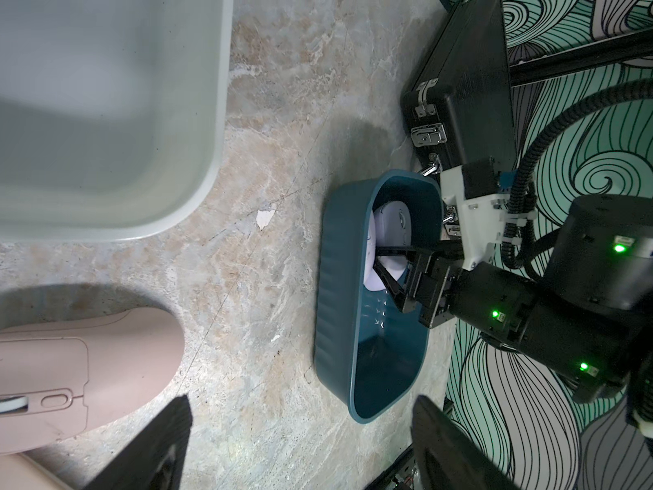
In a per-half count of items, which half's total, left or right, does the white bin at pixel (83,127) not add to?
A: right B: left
A
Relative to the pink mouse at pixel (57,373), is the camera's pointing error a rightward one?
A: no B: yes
B
